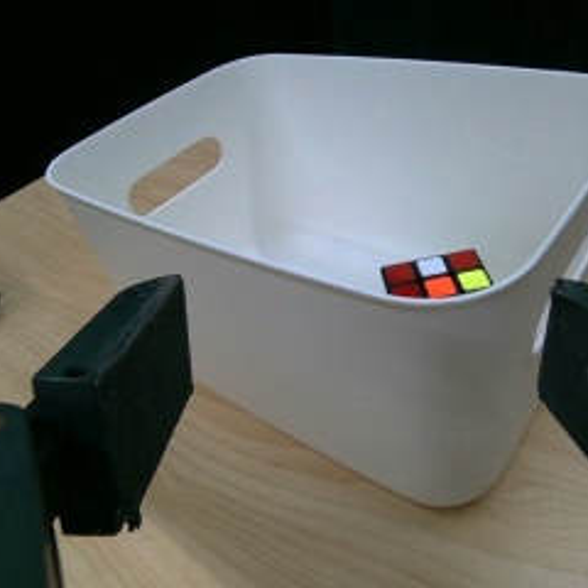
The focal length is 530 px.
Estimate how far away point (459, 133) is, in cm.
31.7
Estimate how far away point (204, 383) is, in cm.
32.6
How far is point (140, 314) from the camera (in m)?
0.084
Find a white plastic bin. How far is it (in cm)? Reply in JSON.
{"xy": [398, 160], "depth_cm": 35.3}
